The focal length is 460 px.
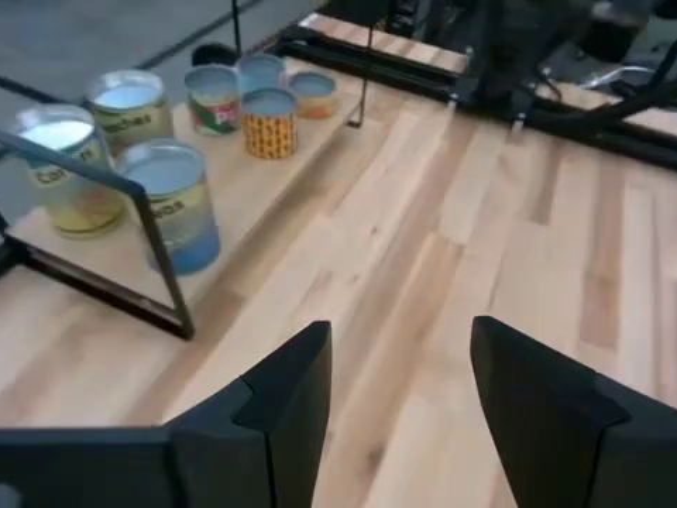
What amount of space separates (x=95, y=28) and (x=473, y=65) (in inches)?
108.56

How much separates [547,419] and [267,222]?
0.484 metres

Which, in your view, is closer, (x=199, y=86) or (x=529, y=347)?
(x=529, y=347)

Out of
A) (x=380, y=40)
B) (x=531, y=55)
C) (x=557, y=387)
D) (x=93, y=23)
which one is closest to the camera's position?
(x=557, y=387)

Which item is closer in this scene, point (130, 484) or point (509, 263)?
point (130, 484)

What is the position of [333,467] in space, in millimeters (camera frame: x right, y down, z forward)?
(-4, 169, 360)

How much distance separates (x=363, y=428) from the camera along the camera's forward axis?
38.1 cm

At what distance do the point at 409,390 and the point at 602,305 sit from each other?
0.808 ft

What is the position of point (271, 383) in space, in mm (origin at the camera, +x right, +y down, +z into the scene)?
(-10, 20, 72)

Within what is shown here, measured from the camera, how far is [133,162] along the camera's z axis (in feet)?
1.205

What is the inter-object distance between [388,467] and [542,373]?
32.6 centimetres

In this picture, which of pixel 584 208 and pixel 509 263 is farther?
pixel 584 208

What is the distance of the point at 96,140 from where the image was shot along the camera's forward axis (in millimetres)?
397

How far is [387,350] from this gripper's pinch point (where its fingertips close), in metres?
0.333

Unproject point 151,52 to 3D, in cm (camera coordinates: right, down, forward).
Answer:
(-102.6, -110.5, 255.6)

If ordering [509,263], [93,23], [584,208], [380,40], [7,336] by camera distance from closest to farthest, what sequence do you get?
1. [7,336]
2. [509,263]
3. [584,208]
4. [380,40]
5. [93,23]

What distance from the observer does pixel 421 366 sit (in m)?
0.423

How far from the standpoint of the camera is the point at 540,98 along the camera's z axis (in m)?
0.729

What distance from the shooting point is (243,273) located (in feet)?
1.587

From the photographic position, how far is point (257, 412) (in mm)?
63

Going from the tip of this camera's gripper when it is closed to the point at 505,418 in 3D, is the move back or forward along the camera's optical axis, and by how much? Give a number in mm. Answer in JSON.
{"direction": "back", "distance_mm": 24}

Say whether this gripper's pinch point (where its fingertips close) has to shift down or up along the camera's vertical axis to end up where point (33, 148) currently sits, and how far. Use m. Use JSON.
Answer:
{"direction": "up", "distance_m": 0.090}

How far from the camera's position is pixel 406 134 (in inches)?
26.49

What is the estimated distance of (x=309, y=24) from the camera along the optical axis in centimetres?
86.5

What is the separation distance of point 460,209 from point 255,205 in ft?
0.839

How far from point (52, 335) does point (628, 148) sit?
774mm

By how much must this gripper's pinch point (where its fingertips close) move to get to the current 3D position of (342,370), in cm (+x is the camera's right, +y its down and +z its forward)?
(-1.1, 8.6, 30.8)
